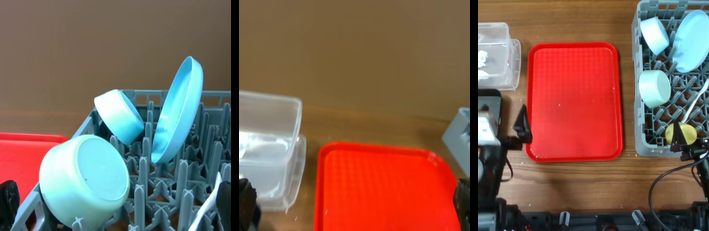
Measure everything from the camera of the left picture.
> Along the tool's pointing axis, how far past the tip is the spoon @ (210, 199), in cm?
10.9
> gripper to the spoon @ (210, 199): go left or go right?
right
